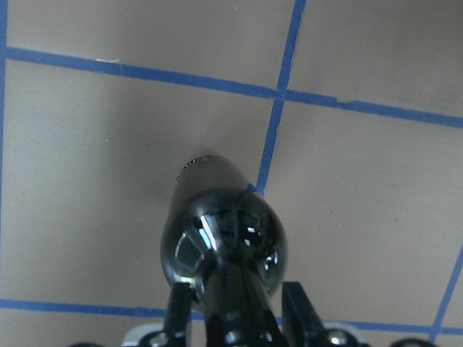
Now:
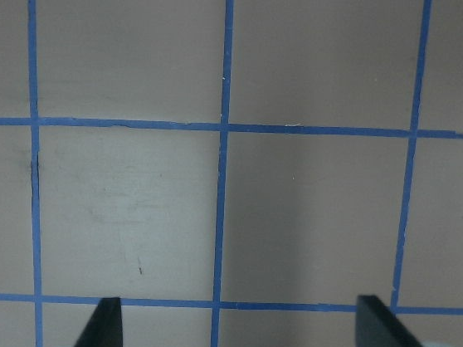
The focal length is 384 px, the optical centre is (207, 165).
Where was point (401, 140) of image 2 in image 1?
[263, 102]
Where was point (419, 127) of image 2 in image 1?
[289, 86]
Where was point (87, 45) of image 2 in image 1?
out of view
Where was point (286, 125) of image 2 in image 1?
[98, 60]
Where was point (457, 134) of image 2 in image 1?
[339, 102]
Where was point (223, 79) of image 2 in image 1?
out of view
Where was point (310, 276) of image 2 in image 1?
[127, 273]
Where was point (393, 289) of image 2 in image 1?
hidden
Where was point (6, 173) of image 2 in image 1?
out of view
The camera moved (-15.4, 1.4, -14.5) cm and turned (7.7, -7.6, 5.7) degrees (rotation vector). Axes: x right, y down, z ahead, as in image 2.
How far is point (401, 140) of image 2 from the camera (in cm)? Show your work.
Match in image 1: (263, 102)
Lens distortion: small
With the camera's turn undone = (263, 102) rotated by (-7.7, 7.6, -5.7) degrees = (311, 145)
Disparity in x = 311 − 401 = -90 px
Pixels from centre = 311 − 207 = 104 px
Depth = (focal length × move right − pixels from centre × move ahead) / disparity = (384 × (-15.4) − 104 × (-14.5)) / (-90) = (-5913.6 − (-1508)) / (-90) = -4405.6 / (-90) = 49.0 cm
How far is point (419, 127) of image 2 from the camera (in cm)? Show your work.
Match in image 1: (289, 86)
Lens distortion: small
With the camera's turn undone = (289, 86) rotated by (-7.7, 7.6, -5.7) degrees = (336, 126)
Disparity in x = 336 − 419 = -83 px
Pixels from centre = 336 − 207 = 129 px
Depth = (focal length × move right − pixels from centre × move ahead) / disparity = (384 × (-15.4) − 129 × (-14.5)) / (-83) = (-5913.6 − (-1870.5)) / (-83) = -4043.1 / (-83) = 48.7 cm
